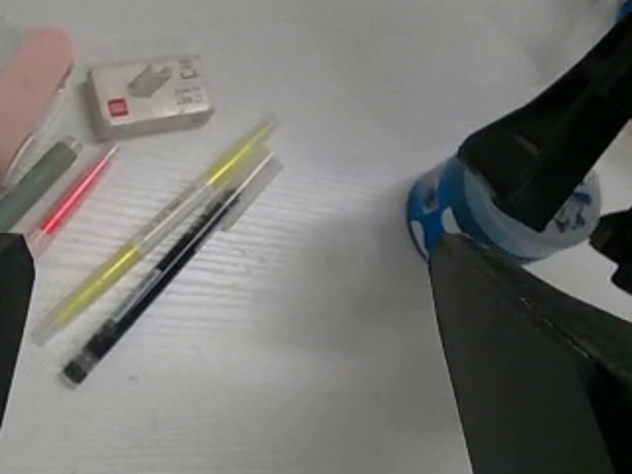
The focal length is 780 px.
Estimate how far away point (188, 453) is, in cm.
32.3
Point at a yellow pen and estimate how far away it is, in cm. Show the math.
Pixel: (224, 168)
Endpoints: (35, 340), (276, 123)
Apparent size = sqrt((276 - 35)^2 + (340 - 123)^2) = 324 px
Physical size: about 15.5 cm
Distance = focal length * physical size / apparent size = 780 * 15.5 / 324 = 37.3 cm
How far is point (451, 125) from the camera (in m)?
0.433
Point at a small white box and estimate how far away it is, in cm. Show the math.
Pixel: (155, 95)
Endpoints: (91, 106), (206, 86)
Apparent size = sqrt((206 - 91)^2 + (106 - 86)^2) = 117 px
Physical size: about 5.5 cm
Distance = focal length * physical size / apparent size = 780 * 5.5 / 117 = 36.7 cm
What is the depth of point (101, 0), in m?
0.384
